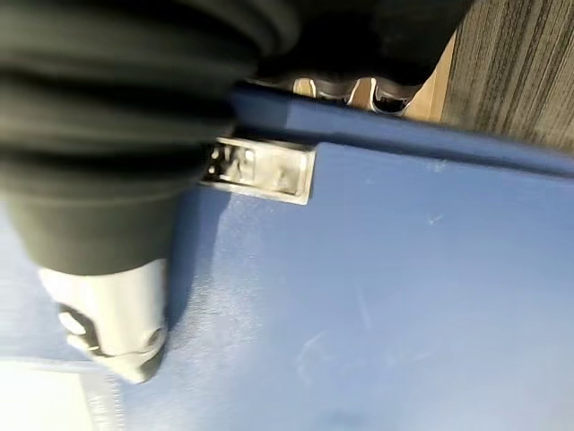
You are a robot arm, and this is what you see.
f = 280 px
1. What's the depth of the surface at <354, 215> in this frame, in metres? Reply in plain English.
It's about 0.081 m away.
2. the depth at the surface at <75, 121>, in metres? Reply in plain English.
0.046 m.
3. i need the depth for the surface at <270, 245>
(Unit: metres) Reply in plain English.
The surface at <270, 245> sits about 0.085 m away.
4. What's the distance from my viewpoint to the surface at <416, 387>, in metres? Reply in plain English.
I'd estimate 0.133 m.
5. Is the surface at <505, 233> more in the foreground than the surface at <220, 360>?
yes
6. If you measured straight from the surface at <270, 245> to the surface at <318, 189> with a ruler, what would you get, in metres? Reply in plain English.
About 0.022 m, straight-line.
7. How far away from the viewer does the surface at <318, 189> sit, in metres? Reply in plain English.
Its depth is about 0.076 m.
